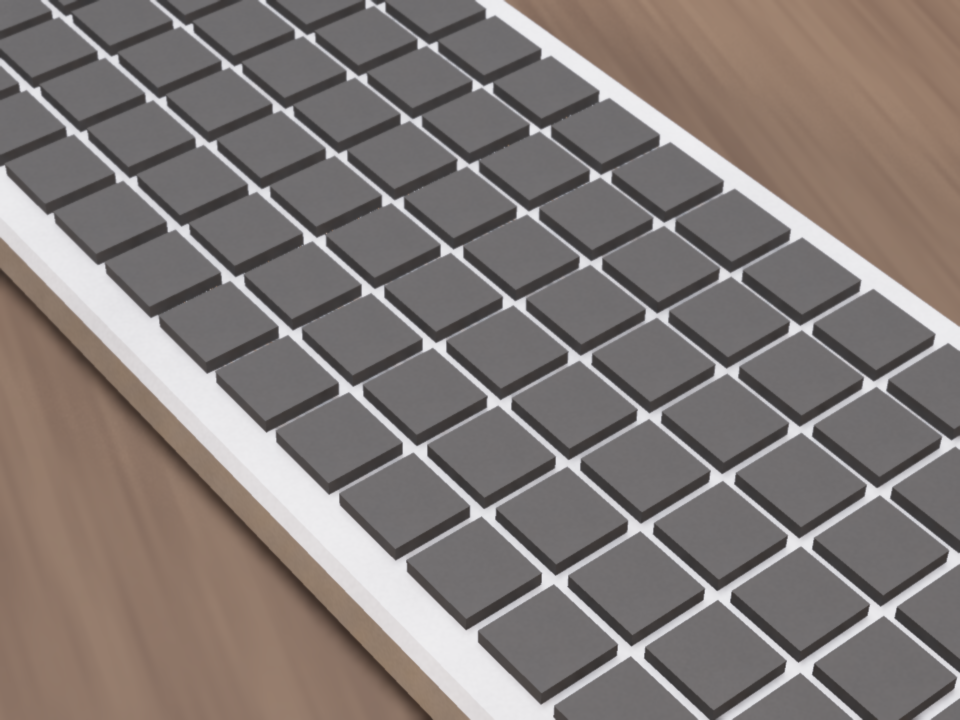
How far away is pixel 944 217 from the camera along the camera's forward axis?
0.449m

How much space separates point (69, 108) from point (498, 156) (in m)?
0.090

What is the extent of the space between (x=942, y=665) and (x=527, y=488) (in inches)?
3.02

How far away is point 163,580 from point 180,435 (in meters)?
0.029

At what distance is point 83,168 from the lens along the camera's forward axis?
43.0 centimetres

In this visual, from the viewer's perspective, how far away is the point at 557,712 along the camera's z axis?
1.098ft

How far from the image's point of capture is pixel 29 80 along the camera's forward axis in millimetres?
453

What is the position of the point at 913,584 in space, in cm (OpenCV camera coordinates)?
(7.2, 3.7, 35.8)

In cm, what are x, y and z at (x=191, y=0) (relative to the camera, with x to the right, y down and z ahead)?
(-6.3, -7.9, 47.3)

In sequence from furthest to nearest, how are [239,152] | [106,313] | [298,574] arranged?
[239,152]
[106,313]
[298,574]

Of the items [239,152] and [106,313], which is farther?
[239,152]

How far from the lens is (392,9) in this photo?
47.3 cm

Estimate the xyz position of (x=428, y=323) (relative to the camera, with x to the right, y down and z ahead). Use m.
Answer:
(-0.010, -0.007, 0.398)

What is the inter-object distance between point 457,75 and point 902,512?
0.472 ft

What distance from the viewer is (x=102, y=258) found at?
41.3 cm

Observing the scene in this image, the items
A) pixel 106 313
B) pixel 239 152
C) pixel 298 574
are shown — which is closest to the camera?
pixel 298 574

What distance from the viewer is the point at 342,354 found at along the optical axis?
0.392 meters

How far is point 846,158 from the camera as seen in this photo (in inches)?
18.25

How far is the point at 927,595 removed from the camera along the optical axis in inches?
13.86

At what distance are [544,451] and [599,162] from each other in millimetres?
82
